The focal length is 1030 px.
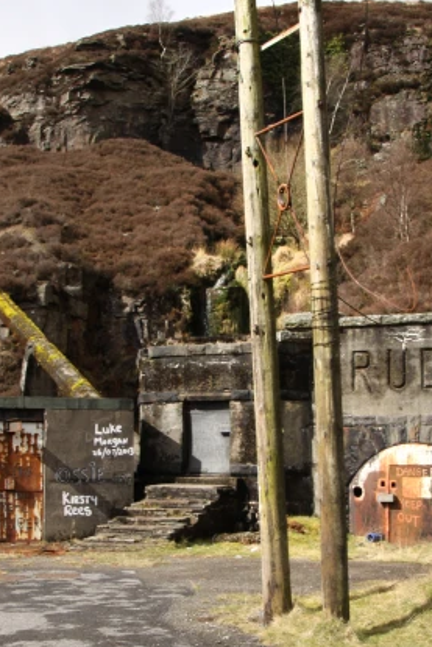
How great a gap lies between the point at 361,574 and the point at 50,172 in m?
38.1

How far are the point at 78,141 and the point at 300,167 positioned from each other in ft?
70.7

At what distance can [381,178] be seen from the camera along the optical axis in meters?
44.8

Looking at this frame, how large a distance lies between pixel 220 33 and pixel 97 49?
9.20 meters

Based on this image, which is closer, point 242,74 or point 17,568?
point 242,74

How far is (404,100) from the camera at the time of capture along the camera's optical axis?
5824 centimetres

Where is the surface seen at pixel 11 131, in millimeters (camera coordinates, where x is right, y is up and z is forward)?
(-11321, 10614, 57796)

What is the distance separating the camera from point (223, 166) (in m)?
59.8

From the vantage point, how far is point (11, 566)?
1564cm

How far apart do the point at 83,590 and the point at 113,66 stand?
170ft

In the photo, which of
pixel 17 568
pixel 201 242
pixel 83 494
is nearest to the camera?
pixel 17 568

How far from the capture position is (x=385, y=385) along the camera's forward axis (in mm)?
20213

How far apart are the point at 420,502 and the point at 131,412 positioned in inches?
228

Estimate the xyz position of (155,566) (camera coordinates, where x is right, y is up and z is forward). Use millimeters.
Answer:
(-926, -3702, 15475)

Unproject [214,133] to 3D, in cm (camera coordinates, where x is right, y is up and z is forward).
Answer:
(-8, 1115, 6086)

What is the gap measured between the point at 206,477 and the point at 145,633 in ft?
40.7

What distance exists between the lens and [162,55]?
6316cm

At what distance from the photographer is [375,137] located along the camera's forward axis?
56517 millimetres

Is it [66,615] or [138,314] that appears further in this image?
[138,314]

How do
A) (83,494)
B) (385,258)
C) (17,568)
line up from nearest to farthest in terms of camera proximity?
(17,568), (83,494), (385,258)

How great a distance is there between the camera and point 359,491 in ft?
63.8

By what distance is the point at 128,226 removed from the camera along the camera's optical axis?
142 ft

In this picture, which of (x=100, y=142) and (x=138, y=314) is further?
(x=100, y=142)
